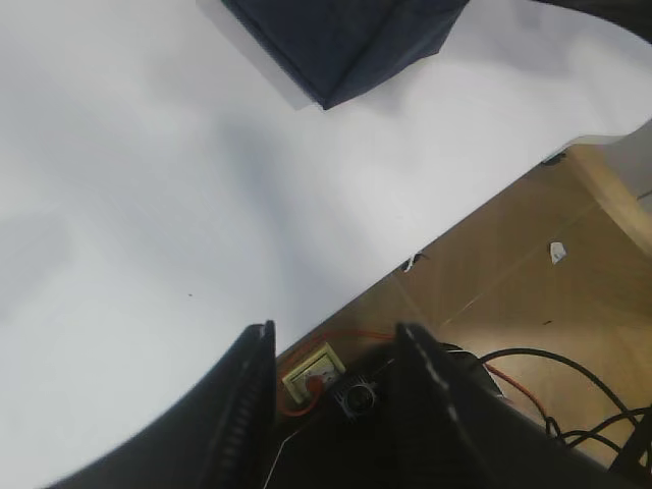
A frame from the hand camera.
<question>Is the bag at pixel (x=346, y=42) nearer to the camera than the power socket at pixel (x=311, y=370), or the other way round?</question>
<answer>the bag</answer>
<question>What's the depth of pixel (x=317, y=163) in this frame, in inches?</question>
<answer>approximately 13.4in</answer>
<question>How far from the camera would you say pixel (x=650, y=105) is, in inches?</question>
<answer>approximately 17.2in</answer>
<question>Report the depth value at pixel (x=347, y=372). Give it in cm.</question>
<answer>approximately 102.4cm</answer>
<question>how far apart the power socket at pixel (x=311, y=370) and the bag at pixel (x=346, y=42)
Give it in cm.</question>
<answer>approximately 84.1cm</answer>
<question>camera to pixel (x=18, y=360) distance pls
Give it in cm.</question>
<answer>approximately 26.8cm</answer>
